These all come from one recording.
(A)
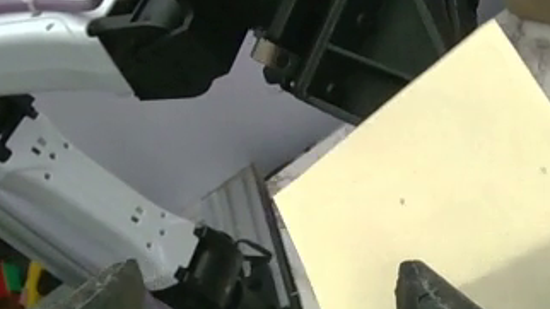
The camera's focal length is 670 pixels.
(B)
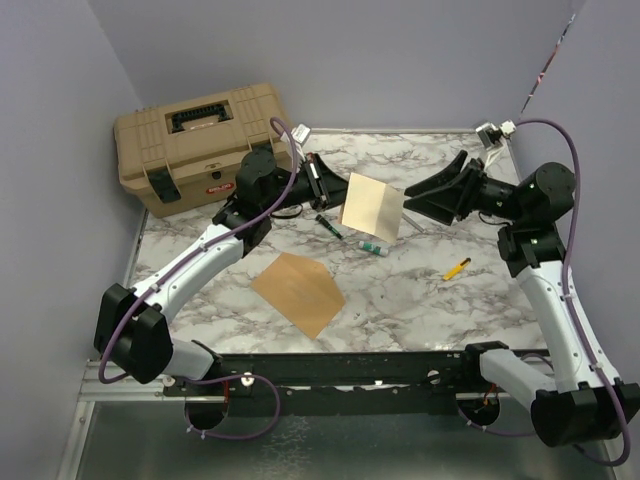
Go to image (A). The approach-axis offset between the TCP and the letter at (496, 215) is 0.047m.
